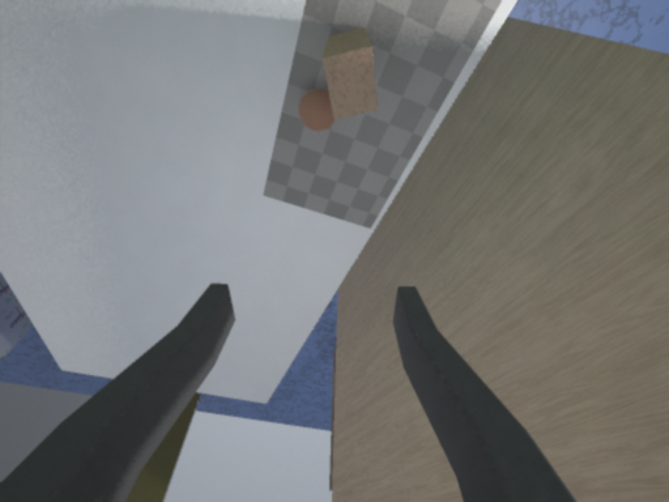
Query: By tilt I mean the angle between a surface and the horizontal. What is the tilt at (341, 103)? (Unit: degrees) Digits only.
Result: 0
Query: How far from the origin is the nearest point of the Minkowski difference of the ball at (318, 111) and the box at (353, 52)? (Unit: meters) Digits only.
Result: 0.011
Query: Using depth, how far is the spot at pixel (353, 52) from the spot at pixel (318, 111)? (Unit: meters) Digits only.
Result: 0.130
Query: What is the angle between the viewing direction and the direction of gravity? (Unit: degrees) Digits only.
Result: 43
